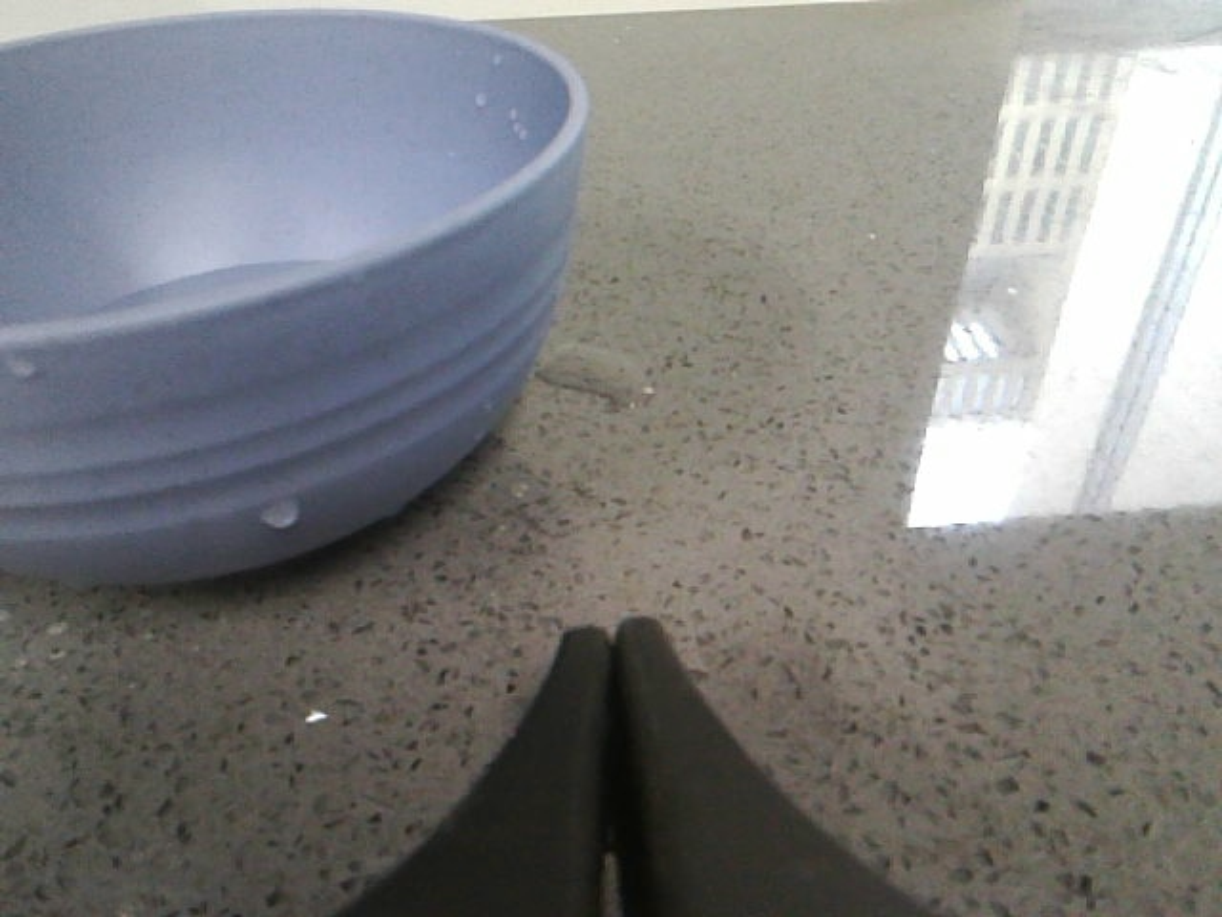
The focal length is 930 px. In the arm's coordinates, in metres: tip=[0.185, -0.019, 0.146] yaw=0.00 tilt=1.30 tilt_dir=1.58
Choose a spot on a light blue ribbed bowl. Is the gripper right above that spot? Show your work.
Light blue ribbed bowl: at (249, 289)
Where the gripper would land: (635, 832)
Offset right in the picture ≈ -0.042 m
Offset up in the picture ≈ 0.027 m
Picture right, in the arm's axes = (cos(yaw), sin(yaw)) = (cos(0.00), sin(0.00)) = (1.000, 0.000)
Picture up, in the arm's axes = (-sin(yaw), cos(yaw)) = (0.000, 1.000)
Move = offset right * picture right + offset up * picture up = -0.042 * (1.000, 0.000) + 0.027 * (0.000, 1.000) = (-0.042, 0.027) m
New position = tip + move = (0.185, -0.019) + (-0.042, 0.027) = (0.143, 0.008) m
Length of the move = sqrt((-0.042)^2 + 0.027^2) = 0.050 m
Lined up (within 0.02 m)? 0.050 >= 0.02, so no
